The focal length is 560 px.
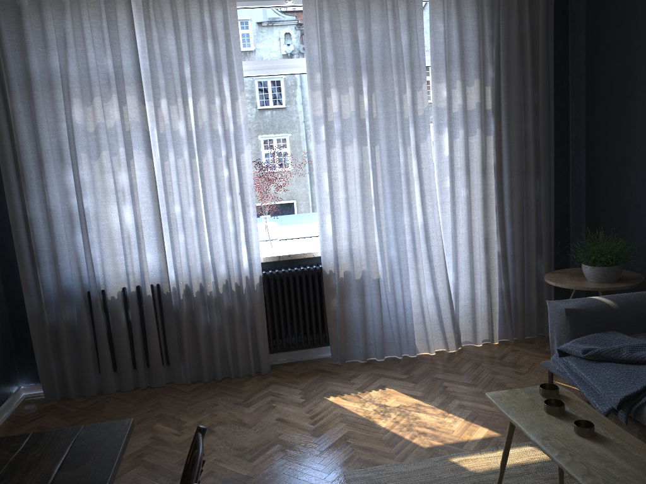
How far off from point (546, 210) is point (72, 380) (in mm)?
3654

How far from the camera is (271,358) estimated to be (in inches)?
168

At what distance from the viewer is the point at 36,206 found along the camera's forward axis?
12.2 ft

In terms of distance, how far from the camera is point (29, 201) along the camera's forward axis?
3699 millimetres

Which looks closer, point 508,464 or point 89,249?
point 508,464

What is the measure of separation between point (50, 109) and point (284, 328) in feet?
7.03

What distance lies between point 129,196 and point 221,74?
1.04m

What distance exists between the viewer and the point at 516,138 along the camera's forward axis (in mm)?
4097

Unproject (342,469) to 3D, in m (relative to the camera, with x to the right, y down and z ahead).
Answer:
(0.10, 1.08, 2.76)

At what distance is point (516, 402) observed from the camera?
2.13 meters

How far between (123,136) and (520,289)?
10.1 ft

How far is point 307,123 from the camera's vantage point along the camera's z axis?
14.0 feet

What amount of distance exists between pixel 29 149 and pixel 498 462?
3336mm

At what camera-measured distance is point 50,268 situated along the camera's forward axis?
3.74 m

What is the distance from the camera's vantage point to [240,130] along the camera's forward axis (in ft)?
12.4

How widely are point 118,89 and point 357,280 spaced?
2.07 meters

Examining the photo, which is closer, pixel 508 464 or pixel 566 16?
pixel 508 464

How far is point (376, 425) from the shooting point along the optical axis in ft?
10.4

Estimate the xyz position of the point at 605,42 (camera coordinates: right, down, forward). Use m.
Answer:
(1.96, -1.45, 3.88)

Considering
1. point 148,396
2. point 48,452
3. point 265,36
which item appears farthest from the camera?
point 265,36

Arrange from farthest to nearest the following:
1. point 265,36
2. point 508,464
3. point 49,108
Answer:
point 265,36
point 49,108
point 508,464

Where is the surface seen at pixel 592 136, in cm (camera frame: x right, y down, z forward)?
(199, -84, 412)

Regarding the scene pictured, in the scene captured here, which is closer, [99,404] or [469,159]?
[99,404]
